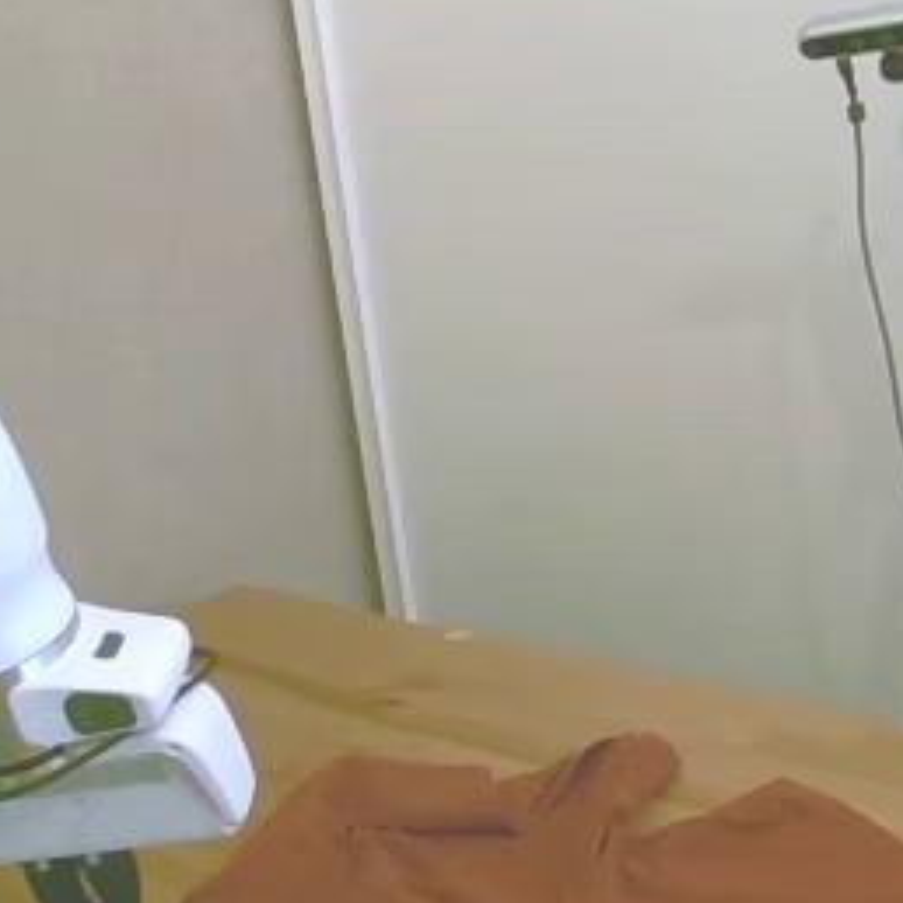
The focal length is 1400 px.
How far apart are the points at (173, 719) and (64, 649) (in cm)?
6.0
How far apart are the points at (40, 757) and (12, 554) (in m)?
0.11
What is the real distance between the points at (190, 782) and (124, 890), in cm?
9.1
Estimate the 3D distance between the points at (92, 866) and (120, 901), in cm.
2.5
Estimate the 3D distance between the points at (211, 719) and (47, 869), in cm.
12.9
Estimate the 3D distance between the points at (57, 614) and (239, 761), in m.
0.12
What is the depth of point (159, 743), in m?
0.66
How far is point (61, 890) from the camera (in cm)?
72.1
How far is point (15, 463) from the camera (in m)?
0.63
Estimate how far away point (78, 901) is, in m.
0.72
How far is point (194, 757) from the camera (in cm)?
66.4
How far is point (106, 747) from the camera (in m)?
0.66
